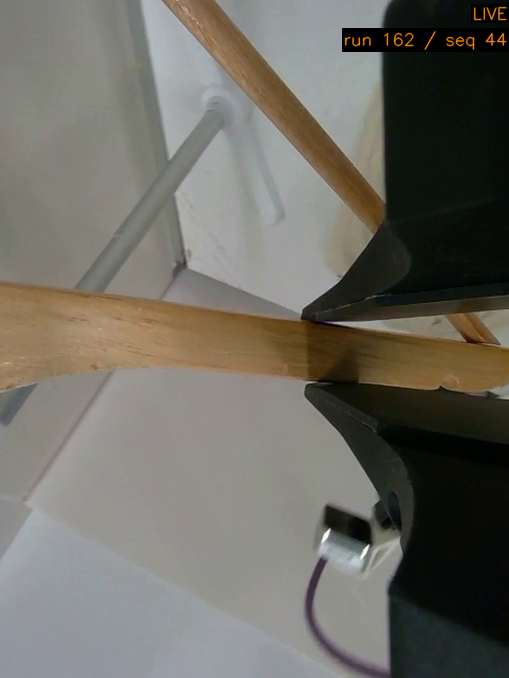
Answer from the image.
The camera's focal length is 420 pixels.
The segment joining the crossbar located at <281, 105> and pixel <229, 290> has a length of 0.794 meters.
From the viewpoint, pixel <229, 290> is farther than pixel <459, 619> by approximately 0.888 meters.
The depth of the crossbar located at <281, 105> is 0.128 meters.
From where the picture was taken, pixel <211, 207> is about 0.699 meters away.
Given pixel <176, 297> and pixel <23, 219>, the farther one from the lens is pixel <176, 297>.
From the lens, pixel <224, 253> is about 0.797 meters away.
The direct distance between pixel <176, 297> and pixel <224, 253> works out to 0.200 meters.
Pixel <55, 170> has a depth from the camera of 0.479 meters.
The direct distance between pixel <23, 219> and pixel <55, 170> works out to 0.068 meters.
